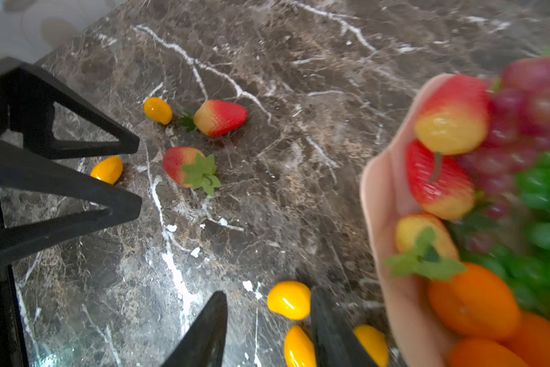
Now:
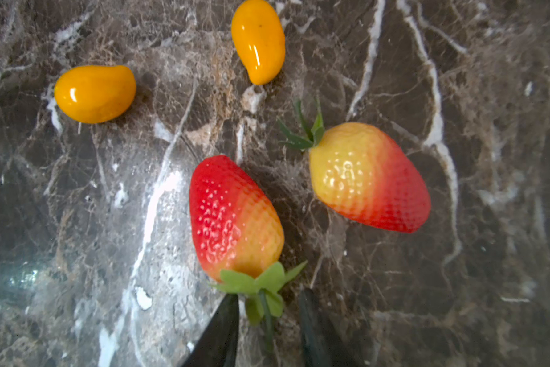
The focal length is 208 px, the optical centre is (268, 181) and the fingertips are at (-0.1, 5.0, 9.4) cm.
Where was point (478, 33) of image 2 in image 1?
[231, 55]
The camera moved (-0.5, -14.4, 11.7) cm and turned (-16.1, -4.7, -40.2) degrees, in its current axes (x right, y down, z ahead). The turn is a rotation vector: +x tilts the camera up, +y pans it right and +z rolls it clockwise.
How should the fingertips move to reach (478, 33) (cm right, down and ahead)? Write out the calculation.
Match in image 1: (231, 55)
Lens distortion: small, but non-square pixels can throw off triangulation
Depth ≈ 11.8 cm
Right of the camera ≈ 11.9 cm
Down from the camera ≈ -7.9 cm
From the fingertips = (right, down, depth) − fingertips = (11.9, -7.9, 11.8) − (-0.1, 5.0, 9.4) = (12.0, -12.9, 2.4) cm
Would the fingertips close on that exact spot? no
